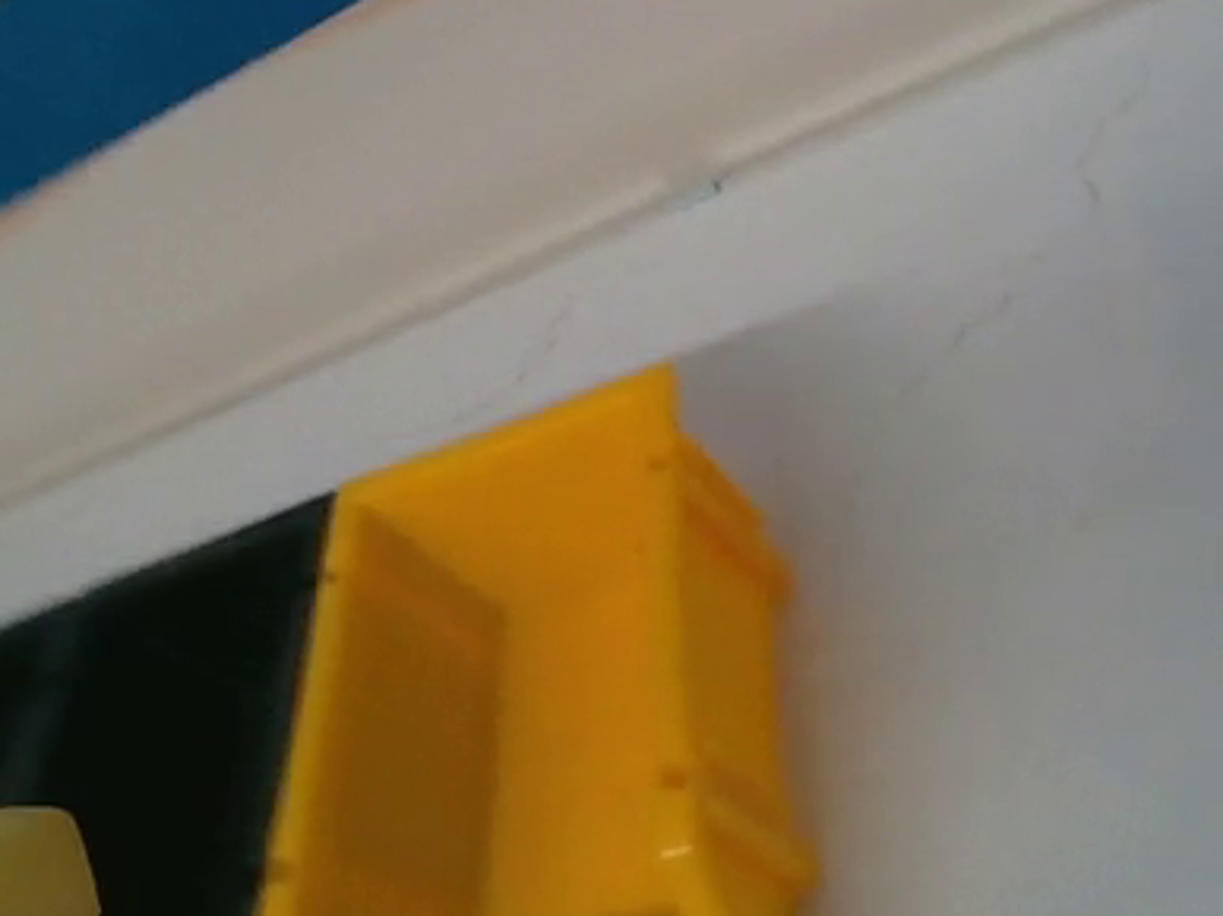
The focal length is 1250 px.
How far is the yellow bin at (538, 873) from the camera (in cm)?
33.2
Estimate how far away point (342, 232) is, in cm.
56.1
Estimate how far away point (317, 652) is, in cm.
35.1
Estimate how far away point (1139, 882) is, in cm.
28.4
